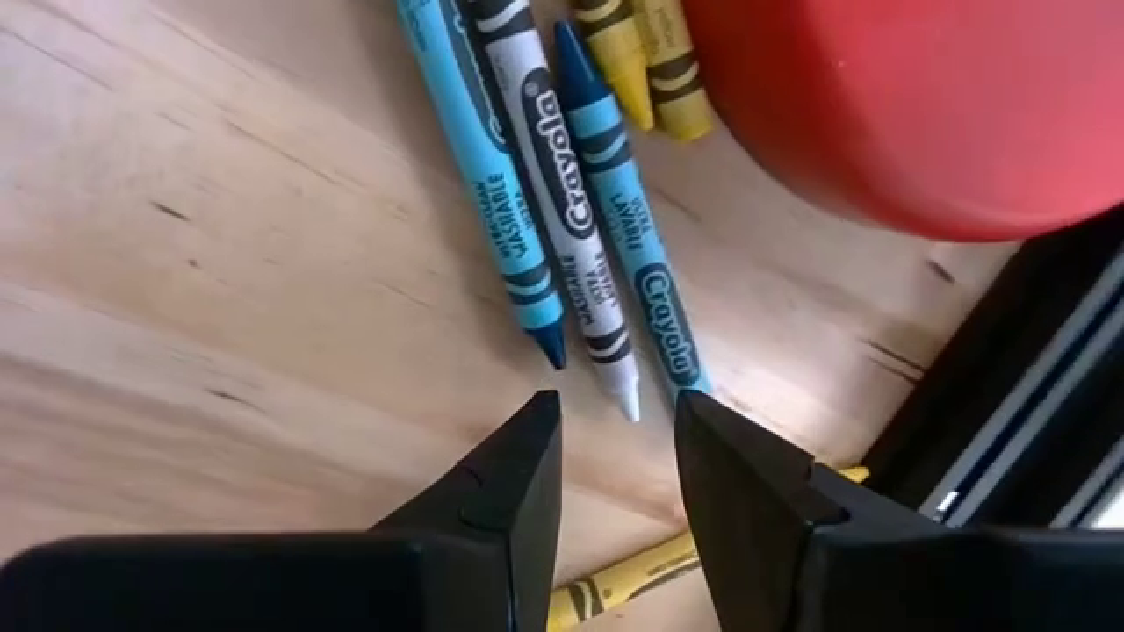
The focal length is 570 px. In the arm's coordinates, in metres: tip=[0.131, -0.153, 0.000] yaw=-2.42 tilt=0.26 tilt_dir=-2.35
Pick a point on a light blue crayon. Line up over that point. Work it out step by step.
Light blue crayon: at (590, 107)
Going straight down, the gripper lands at: (609, 384)
Gap right in the picture ≈ -0.005 m
Gap up in the picture ≈ 0.055 m
Picture right, in the arm's axes = (cos(yaw), sin(yaw)) = (cos(-2.42), sin(-2.42)) = (-0.751, -0.661)
Picture up, in the arm's axes = (-sin(yaw), cos(yaw)) = (0.661, -0.751)
Move = gap right × picture right + gap up × picture up = -0.005 × (-0.751, -0.661) + 0.055 × (0.661, -0.751) = (0.040, -0.038) m
Goal = tip + move = (0.131, -0.153) + (0.040, -0.038) = (0.171, -0.191) m
Length of the move = √(0.040² + (-0.038)²) = 0.055 m
Lined up before moving (within 0.02 m)? 0.055 ≥ 0.02, so no
